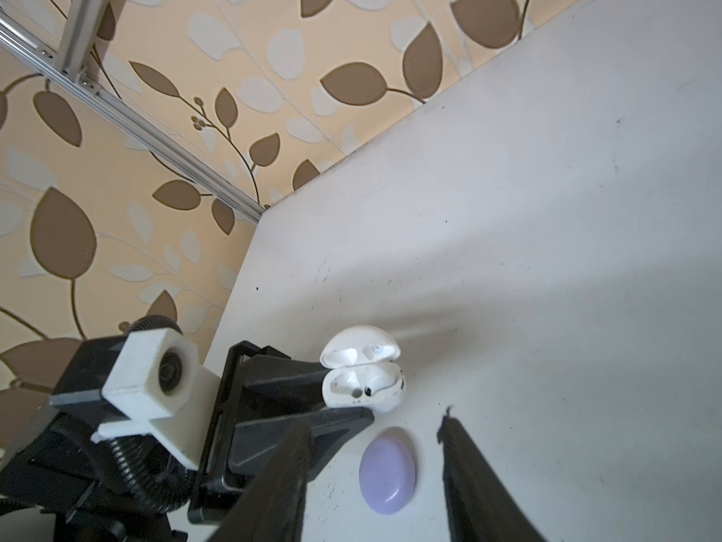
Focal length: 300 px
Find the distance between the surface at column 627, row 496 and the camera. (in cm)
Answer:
16.1
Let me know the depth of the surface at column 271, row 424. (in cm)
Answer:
18.1
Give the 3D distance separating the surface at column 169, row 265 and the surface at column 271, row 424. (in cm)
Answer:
60.6
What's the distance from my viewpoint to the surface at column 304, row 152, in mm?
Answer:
662
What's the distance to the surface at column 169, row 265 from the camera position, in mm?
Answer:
664
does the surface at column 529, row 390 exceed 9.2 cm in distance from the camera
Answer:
Yes
